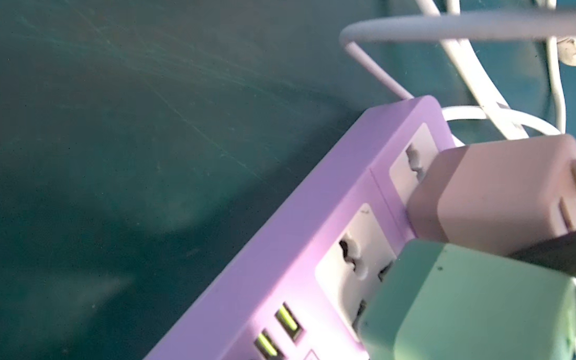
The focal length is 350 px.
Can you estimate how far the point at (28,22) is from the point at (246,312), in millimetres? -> approx. 95 millimetres
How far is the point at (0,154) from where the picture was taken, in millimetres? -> approx. 85 millimetres
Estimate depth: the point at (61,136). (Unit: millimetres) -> approx. 94 millimetres
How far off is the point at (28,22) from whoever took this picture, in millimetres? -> approx. 89 millimetres
